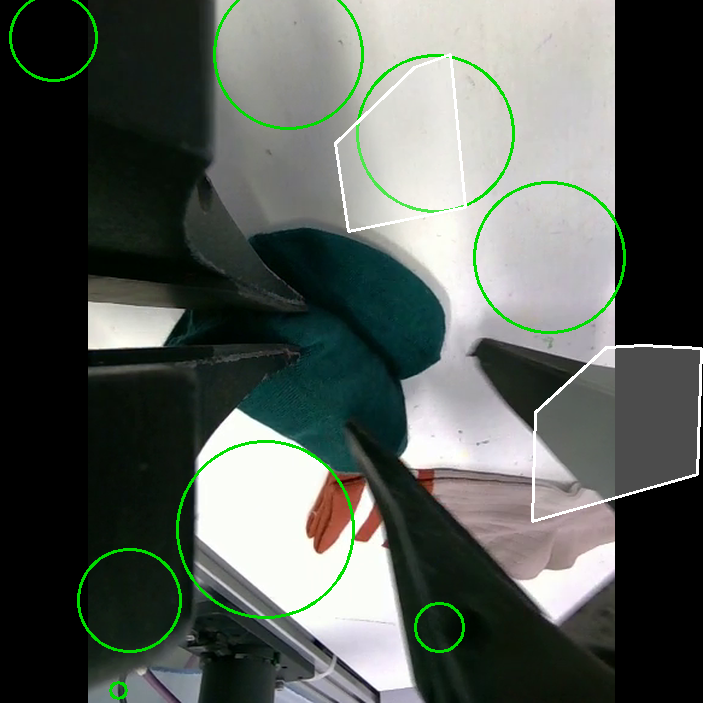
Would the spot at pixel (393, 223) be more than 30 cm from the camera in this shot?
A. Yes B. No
B.
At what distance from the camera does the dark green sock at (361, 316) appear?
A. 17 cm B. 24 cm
A.
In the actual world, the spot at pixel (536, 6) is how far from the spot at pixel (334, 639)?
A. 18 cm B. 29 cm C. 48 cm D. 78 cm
C.
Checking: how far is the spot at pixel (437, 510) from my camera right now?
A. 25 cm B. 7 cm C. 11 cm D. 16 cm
C.
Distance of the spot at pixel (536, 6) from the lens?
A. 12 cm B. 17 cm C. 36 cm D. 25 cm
A.
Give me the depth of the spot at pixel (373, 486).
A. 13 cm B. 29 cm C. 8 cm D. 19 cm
A.
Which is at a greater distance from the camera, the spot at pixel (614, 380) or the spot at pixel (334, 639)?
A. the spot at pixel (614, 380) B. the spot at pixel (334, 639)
B.
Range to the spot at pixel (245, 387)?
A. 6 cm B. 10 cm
B.
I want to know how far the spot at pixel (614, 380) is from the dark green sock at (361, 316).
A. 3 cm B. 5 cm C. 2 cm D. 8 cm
D.
